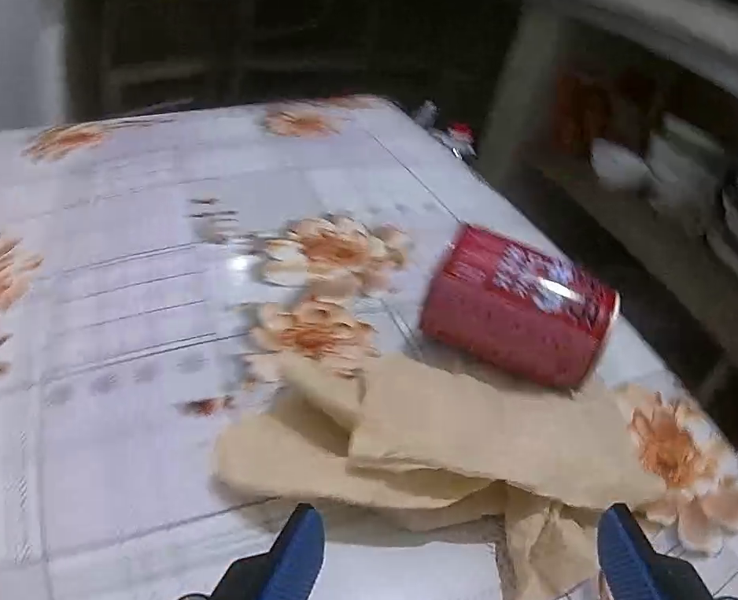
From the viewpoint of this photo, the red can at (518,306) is 21.8 centimetres away.
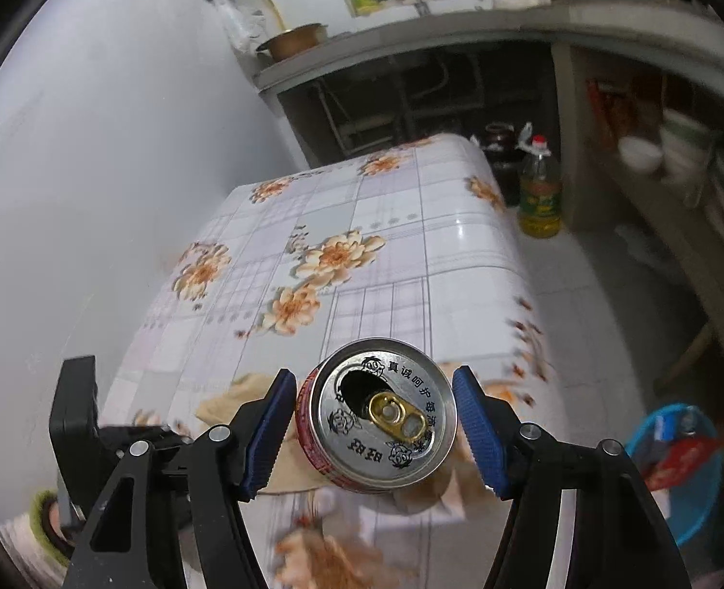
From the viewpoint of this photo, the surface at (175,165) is 54.7 centimetres away.
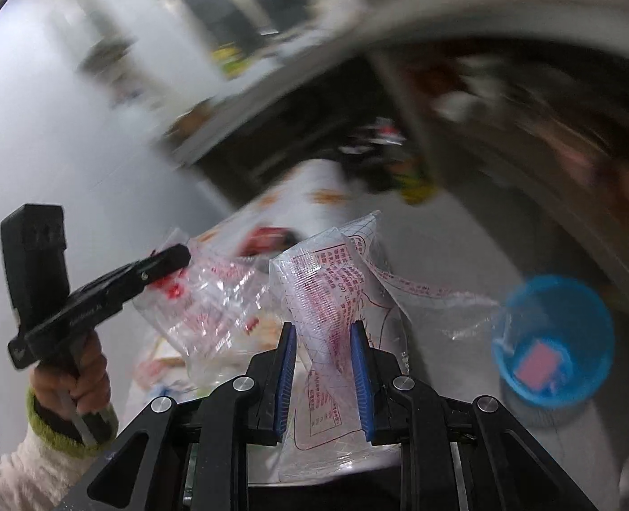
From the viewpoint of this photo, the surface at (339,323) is 14.5 centimetres away.
